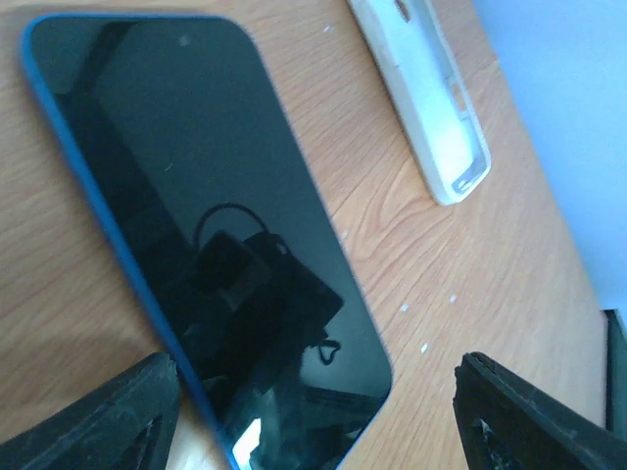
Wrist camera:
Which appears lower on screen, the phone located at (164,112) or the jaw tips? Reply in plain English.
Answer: In the picture, the jaw tips appear lower than the phone located at (164,112).
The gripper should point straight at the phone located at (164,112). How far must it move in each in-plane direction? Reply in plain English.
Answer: Just 4.2 centimeters to the left and 5.9 centimeters up.
